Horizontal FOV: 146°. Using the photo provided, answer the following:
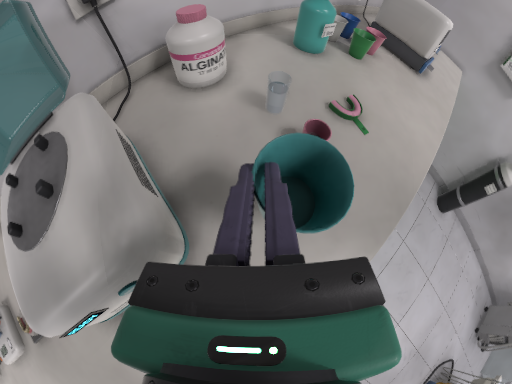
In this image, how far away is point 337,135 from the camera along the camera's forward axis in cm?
34.0

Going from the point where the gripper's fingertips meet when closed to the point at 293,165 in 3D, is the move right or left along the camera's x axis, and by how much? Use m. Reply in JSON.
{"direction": "right", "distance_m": 0.035}

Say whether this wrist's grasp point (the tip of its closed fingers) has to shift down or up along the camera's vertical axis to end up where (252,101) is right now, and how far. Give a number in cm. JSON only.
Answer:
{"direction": "up", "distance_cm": 15.5}

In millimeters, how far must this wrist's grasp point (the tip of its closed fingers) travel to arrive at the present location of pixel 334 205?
72

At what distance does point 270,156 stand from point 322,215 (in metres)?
0.07

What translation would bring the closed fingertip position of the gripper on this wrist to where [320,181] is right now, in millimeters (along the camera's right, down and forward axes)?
(62, 6, 29)

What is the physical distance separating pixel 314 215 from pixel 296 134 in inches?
3.53

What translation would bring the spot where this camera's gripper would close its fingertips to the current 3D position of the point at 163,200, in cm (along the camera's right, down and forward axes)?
(-12.6, 2.8, 8.1)

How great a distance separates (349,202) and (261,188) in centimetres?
9.0

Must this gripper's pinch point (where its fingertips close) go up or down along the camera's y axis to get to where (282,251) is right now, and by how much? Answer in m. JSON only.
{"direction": "down", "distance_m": 0.041}

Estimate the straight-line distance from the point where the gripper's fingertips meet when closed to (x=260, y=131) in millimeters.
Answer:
187

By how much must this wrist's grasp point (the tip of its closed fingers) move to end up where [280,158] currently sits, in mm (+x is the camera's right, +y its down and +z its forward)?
(20, -15, 19)

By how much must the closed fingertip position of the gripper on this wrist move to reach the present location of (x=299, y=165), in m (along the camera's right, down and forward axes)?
(0.041, -0.010, 0.033)

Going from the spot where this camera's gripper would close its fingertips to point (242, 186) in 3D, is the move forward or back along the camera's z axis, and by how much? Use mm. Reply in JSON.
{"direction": "back", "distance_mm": 39}

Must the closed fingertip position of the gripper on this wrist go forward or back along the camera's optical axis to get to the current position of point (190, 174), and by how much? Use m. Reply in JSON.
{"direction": "forward", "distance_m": 0.134}

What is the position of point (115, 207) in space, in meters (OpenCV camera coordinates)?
(-0.105, 0.012, 0.125)

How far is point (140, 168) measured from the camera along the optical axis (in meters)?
0.23

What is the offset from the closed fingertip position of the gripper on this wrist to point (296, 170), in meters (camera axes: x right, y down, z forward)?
(0.040, -0.006, 0.042)

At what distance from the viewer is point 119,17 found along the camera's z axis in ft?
0.72

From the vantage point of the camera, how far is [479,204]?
0.96m
